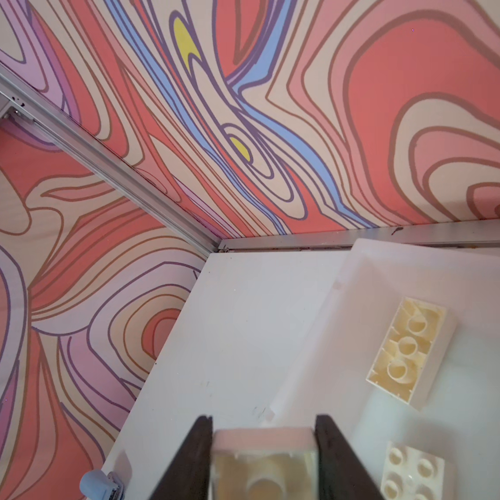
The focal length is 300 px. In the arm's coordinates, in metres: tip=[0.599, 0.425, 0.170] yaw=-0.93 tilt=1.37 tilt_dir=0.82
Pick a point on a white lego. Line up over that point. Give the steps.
White lego: at (263, 474)
Spot straight below the gripper: (263, 431)
Offset right in the image ≈ 0.005 m
Offset up in the image ≈ -0.014 m
Image right, in the arm's axes = (cos(yaw), sin(yaw)) = (cos(-0.93), sin(-0.93)) = (0.598, -0.802)
Image up, in the arm's axes = (-sin(yaw), cos(yaw)) = (0.802, 0.598)
Move = offset right × image right + offset up × image up = 0.005 × (0.598, -0.802) + (-0.014) × (0.802, 0.598) = (-0.008, -0.012) m
New position = tip + move = (0.599, 0.425) + (-0.008, -0.012) = (0.591, 0.413) m
Distance to move = √((-0.008)² + (-0.012)²) = 0.014 m
Lined up before the move (within 0.02 m)? 0.014 < 0.02, so yes
